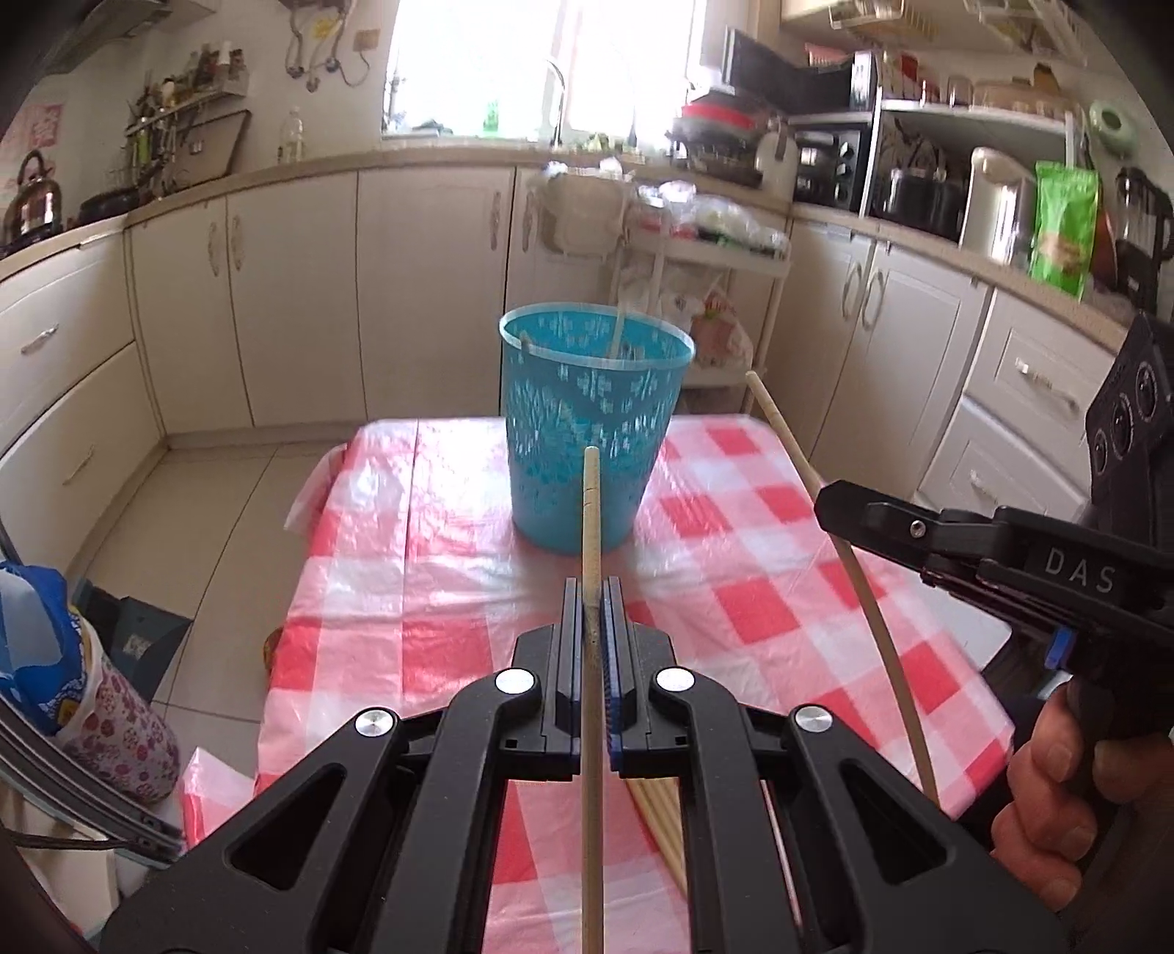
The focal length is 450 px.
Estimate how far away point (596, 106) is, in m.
1.227
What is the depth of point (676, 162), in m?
1.005
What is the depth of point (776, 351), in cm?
114.9
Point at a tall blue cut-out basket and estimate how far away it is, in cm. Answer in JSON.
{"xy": [569, 398], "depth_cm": 25.6}
